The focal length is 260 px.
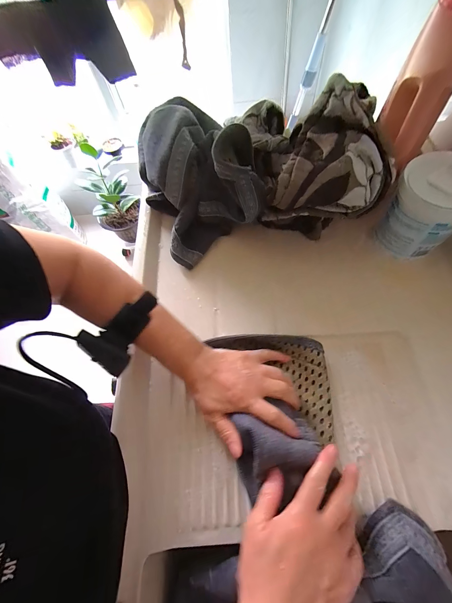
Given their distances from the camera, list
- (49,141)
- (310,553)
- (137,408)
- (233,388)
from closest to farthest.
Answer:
(310,553), (233,388), (137,408), (49,141)

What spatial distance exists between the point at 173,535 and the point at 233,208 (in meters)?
0.472

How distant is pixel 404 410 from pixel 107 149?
1.836 metres

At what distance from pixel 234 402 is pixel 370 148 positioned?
38.7cm

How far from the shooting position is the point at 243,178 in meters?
0.373

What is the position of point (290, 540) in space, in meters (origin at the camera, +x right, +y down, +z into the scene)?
(0.059, 0.218, 0.234)

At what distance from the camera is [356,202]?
0.356 m

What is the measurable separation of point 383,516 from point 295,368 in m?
0.188

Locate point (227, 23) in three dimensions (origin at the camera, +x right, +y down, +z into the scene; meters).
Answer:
(0.008, -1.207, 1.110)

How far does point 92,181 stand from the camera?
4.180 ft

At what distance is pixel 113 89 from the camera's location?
4.007 ft

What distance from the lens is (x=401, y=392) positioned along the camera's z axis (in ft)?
1.206

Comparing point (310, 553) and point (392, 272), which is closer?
point (310, 553)

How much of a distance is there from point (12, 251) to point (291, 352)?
1.164ft

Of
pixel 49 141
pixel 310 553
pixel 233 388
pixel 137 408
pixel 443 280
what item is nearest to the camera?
pixel 310 553

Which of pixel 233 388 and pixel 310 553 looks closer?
pixel 310 553

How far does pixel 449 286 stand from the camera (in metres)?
0.393

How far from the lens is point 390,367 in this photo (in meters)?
0.383

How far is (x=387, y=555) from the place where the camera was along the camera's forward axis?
266 mm

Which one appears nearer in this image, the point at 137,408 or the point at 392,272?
the point at 137,408

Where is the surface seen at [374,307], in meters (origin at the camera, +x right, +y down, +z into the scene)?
(0.243, 0.010, 0.418)

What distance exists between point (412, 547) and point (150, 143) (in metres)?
0.642

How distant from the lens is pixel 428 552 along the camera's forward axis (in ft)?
0.895
